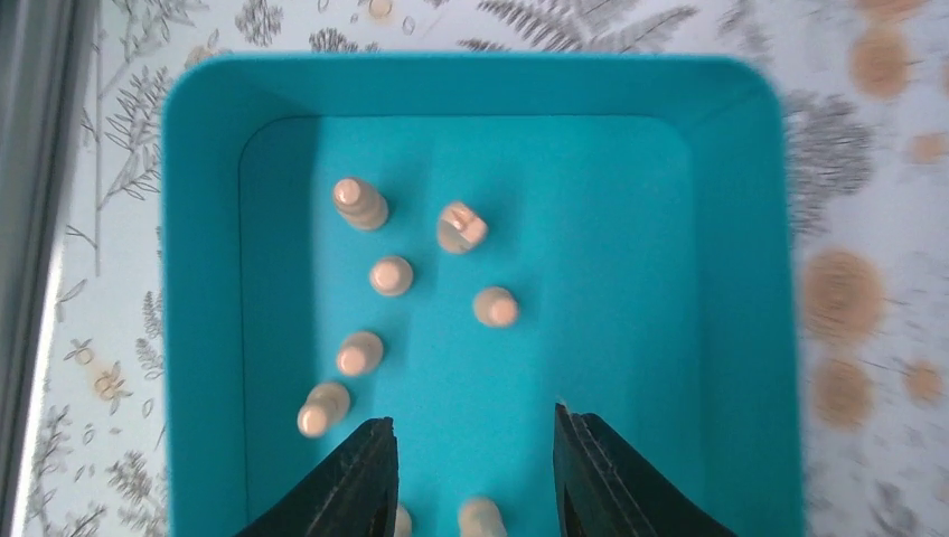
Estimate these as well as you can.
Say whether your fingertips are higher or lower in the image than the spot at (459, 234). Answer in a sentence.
In the image, the fingertips appear lower than the spot at (459, 234).

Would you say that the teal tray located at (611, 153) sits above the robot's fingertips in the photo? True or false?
True.

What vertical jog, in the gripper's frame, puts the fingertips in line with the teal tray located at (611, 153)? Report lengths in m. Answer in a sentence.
Go 0.031 meters up.

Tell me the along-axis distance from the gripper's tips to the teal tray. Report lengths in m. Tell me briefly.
0.129 meters forward.

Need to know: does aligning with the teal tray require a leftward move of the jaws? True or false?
False.

